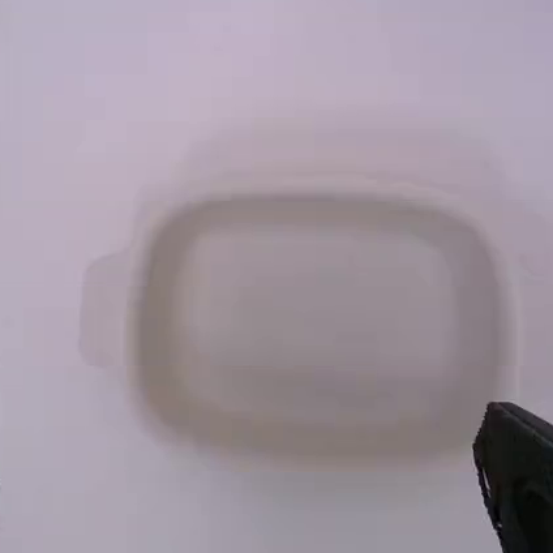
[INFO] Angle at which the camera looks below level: 86 deg
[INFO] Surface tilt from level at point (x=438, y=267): 9 deg
